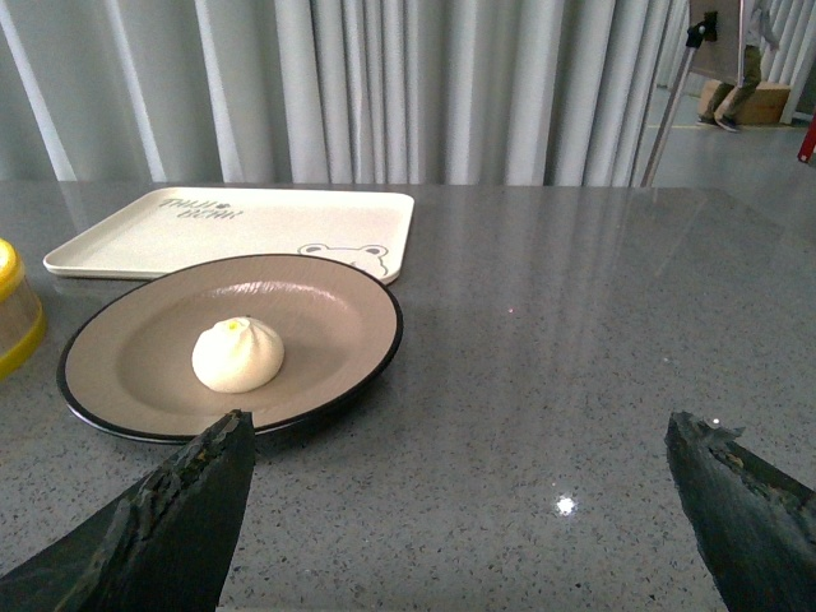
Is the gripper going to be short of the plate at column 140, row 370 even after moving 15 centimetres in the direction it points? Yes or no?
yes
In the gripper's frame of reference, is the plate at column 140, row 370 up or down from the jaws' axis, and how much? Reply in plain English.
The gripper's vertical error to the plate at column 140, row 370, expressed in its own frame, is 13.3 centimetres down.
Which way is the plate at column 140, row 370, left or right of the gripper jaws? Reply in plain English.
In this image, the plate at column 140, row 370 sits on the gripper's left.
